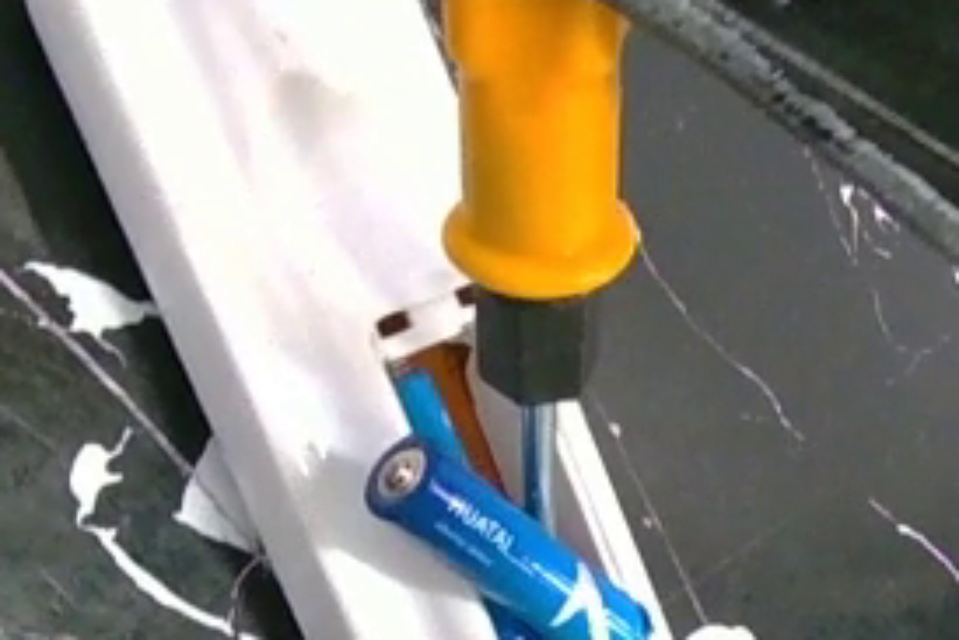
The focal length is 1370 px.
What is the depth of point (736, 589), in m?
0.230
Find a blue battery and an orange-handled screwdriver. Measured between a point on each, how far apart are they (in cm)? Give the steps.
Blue battery: at (421, 491), depth ≈ 15.6 cm
Orange-handled screwdriver: at (537, 236), depth ≈ 13.1 cm
Difference across the image ≈ 2.8 cm
Depth difference = 15.6 - 13.1 = 2.5 cm
Total distance = √(difference across the image² + depth difference²) = √(2.8² + 2.5²) = 3.8 cm
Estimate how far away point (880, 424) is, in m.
0.269
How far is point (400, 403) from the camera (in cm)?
16.1
